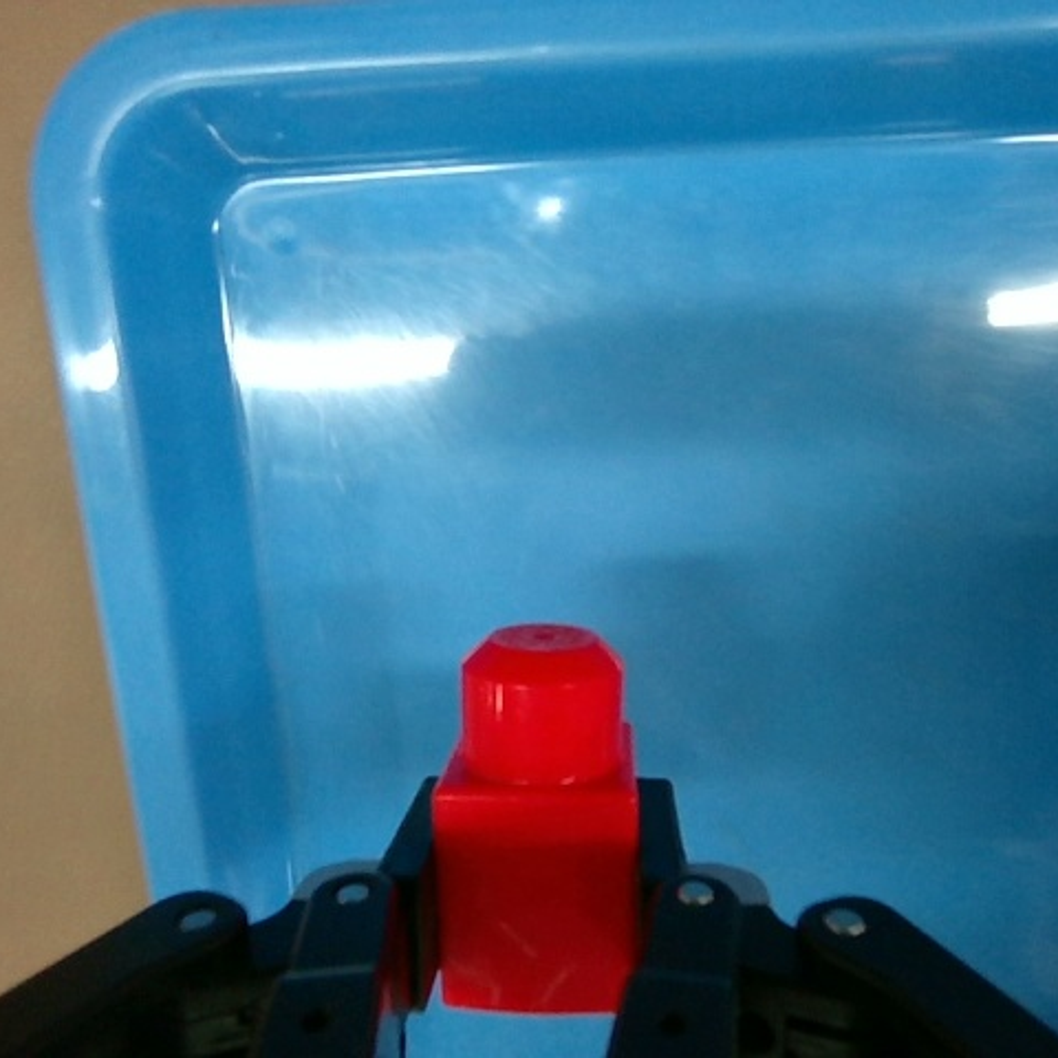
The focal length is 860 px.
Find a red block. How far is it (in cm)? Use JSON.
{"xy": [534, 794], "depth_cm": 12.7}
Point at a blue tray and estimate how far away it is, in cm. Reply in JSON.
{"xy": [823, 351], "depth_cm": 19.6}
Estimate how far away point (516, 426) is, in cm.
19.9
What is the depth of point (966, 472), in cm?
20.2
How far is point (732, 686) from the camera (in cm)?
21.2
